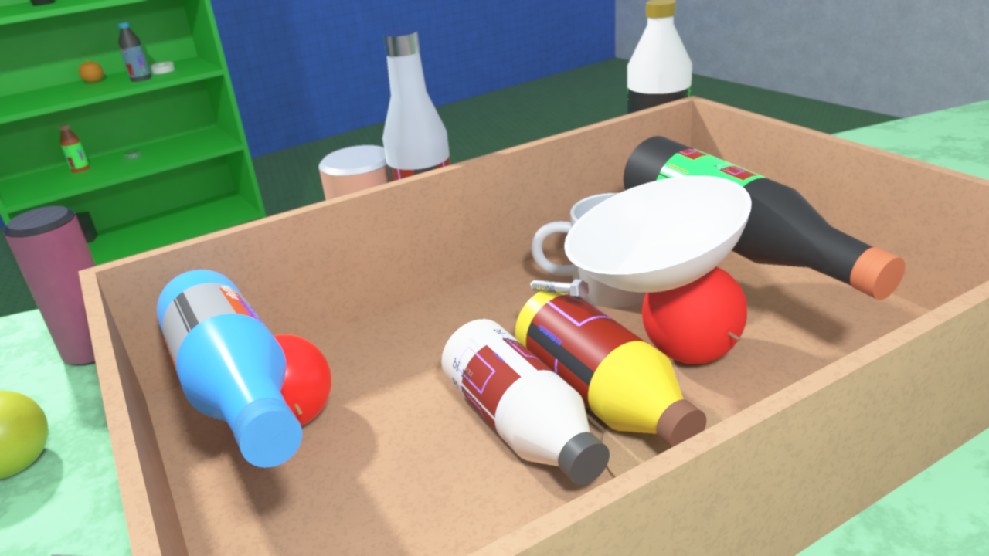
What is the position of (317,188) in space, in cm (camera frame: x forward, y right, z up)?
(339.1, -80.3, 40.4)

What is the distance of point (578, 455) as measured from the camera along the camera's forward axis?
44.9 centimetres

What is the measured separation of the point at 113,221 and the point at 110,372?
7.818 feet

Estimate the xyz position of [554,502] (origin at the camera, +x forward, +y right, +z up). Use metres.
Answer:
(0.472, 0.038, -0.141)

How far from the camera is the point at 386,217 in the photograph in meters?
0.652

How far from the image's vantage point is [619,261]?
1.861 feet

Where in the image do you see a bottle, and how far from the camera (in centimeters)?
(524, 400), 47.9 centimeters

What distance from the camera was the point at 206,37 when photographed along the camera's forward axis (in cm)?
232.4

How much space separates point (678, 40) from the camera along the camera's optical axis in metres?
0.780

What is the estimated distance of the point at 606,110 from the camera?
4026mm

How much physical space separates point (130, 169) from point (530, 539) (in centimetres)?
234.0

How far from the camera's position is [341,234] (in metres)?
0.636

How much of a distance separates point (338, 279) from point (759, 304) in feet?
1.199

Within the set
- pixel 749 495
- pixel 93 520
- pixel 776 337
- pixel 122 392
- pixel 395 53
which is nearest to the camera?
pixel 749 495

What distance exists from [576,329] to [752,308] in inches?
7.90

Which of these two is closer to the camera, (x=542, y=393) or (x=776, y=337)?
(x=542, y=393)

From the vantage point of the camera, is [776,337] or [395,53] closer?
[776,337]

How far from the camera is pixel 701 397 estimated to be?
547mm
